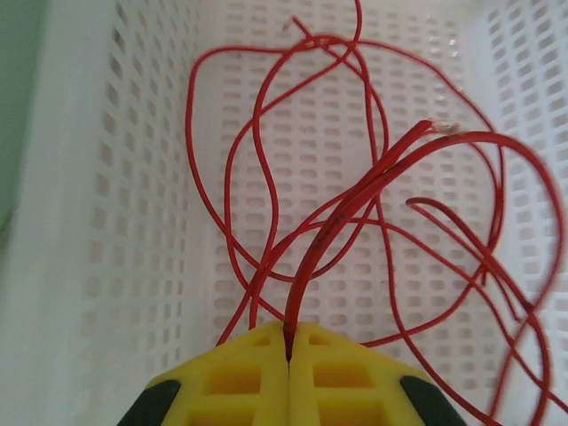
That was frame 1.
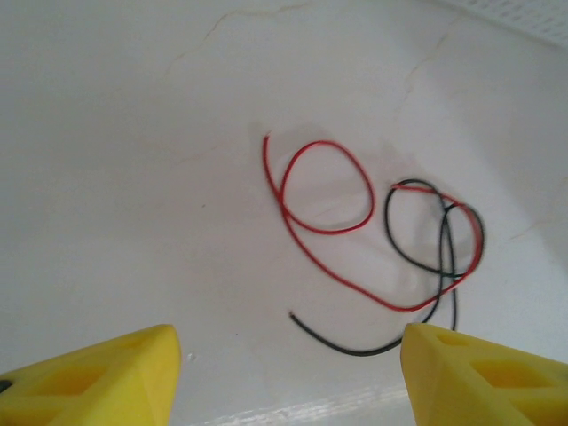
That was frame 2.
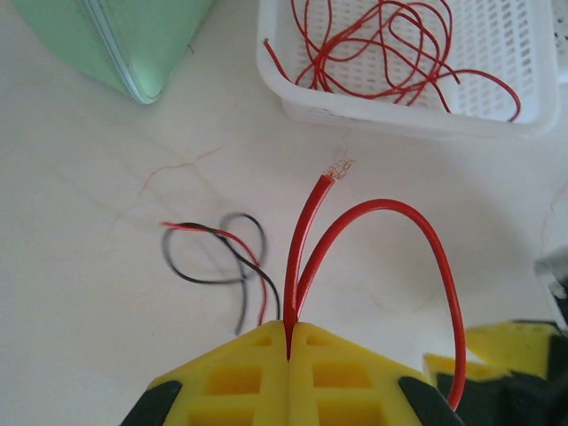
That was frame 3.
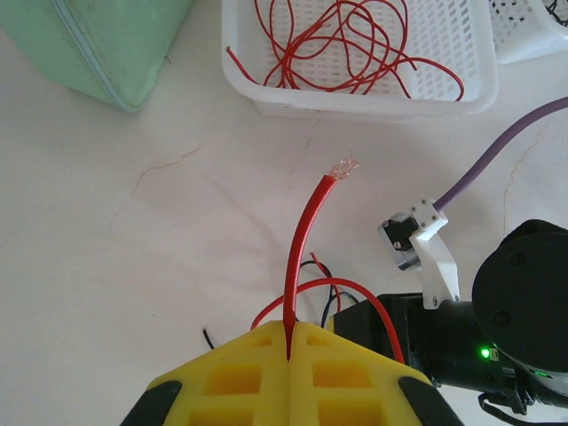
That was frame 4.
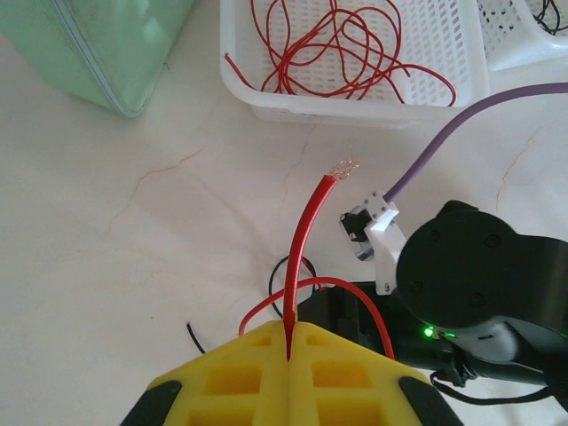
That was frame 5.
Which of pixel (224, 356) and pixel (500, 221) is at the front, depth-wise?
Pixel (224, 356).

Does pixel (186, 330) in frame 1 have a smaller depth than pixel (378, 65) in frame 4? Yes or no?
Yes.

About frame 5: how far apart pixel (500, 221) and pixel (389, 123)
287 millimetres.

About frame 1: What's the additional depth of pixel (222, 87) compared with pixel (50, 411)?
124 millimetres.

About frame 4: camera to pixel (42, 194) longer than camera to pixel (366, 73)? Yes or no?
No.

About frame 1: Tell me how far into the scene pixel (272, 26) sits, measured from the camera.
225 millimetres.

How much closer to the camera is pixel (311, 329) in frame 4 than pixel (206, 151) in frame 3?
259 millimetres.

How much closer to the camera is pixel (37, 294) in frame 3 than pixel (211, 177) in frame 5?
92 millimetres.

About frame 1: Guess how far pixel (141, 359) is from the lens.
129 millimetres.

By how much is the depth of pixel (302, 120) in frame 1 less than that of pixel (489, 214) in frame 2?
70 millimetres.

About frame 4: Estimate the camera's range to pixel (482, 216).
419 millimetres.

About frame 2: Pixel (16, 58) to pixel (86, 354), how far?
244 millimetres.

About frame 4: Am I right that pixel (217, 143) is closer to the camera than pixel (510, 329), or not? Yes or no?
No.

